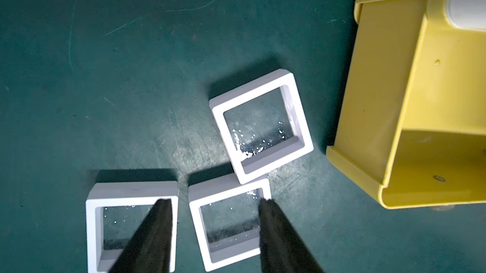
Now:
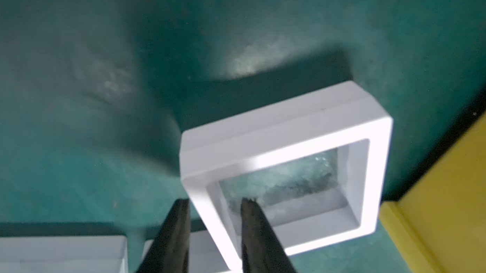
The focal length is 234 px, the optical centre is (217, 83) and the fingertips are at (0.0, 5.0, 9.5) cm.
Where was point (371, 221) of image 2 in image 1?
[309, 141]
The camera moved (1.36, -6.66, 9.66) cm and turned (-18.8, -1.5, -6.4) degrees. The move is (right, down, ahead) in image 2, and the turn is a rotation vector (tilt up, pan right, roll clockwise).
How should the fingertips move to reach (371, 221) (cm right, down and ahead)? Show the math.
Match in image 1: (309, 141)
Lens distortion: small
Without the rotation = (309, 141) rotated by (18.8, 1.5, 6.4) degrees = (310, 73)
Disparity in y = 73 - 221 = -148 px
Pixels from centre = 73 - 83 = -10 px
Depth = (focal length * move down - pixels from centre * move ahead) / disparity = (234 * (-6.66) - (-10) * 9.66) / (-148) = (-1558.44 - (-96.6)) / (-148) = -1461.84 / (-148) = 9.9 cm
Right of the camera: about 6.5 cm
Down from the camera: about 5.5 cm
Offset = (right, down, depth) - fingertips = (6.5, 5.5, 9.9) - (0.0, 5.0, 9.5) = (6.5, 0.5, 0.4) cm
Between the fingers? no
